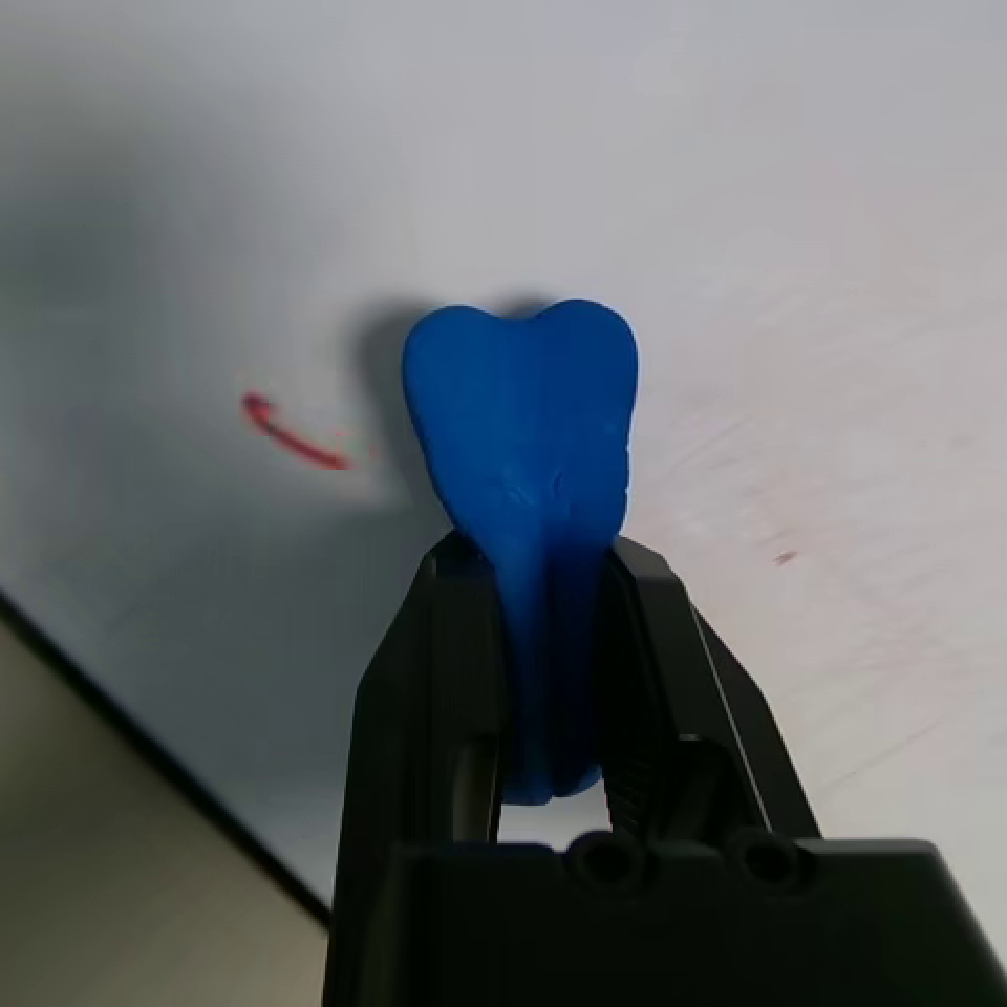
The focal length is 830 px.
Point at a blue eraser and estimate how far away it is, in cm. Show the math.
Pixel: (521, 408)
Endpoints: (520, 319), (520, 802)
Size in the image = 802 - 319 = 483 px
Actual size: about 6.8 cm
Depth = focal length * actual size / size in the image = 830 * 6.8 / 483 = 11.7 cm
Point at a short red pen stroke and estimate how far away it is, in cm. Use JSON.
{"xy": [259, 408], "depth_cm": 13.9}
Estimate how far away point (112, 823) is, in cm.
15.1
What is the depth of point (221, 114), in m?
0.129
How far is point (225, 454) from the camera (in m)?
0.140
